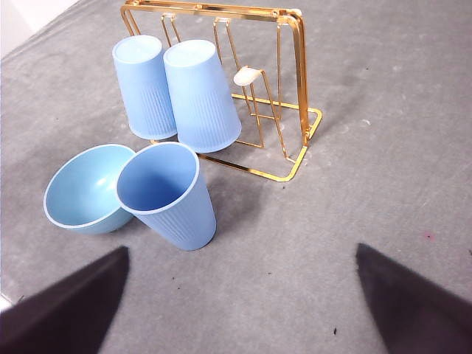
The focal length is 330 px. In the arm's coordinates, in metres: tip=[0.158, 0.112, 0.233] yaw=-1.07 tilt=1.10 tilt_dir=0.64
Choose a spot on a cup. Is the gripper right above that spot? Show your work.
Cup: pixel (136, 53)
Where the gripper would land: below the image
Error right in the image ≈ -0.136 m
Error up in the image ≈ 0.291 m
Image right, in the arm's axes = (cos(yaw), sin(yaw)) = (cos(-1.07), sin(-1.07)) = (0.480, -0.877)
Image up, in the arm's axes = (-sin(yaw), cos(yaw)) = (0.877, 0.480)
Move = error right × image right + error up × image up = -0.136 × (0.480, -0.877) + 0.291 × (0.877, 0.480) = (0.190, 0.259) m
Target = tip + move = (0.158, 0.112) + (0.190, 0.259) = (0.348, 0.371) m
Length of the move = √(0.190² + 0.259²) = 0.321 m
Lined up (within 0.02 m)? 0.321 ≥ 0.02, so no
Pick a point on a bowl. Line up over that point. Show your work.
Bowl: pixel (81, 204)
Where the gripper would land: below the image
Error right in the image ≈ -0.258 m
Error up in the image ≈ 0.193 m
Image right, in the arm's axes = (cos(yaw), sin(yaw)) = (cos(-1.07), sin(-1.07)) = (0.480, -0.877)
Image up, in the arm's axes = (-sin(yaw), cos(yaw)) = (0.877, 0.480)
Move = error right × image right + error up × image up = -0.258 × (0.480, -0.877) + 0.193 × (0.877, 0.480) = (0.045, 0.319) m
Target = tip + move = (0.158, 0.112) + (0.045, 0.319) = (0.203, 0.431) m
Length of the move = √(0.045² + 0.319²) = 0.322 m
Already lined up (within 0.02 m)? 0.322 ≥ 0.02, so no
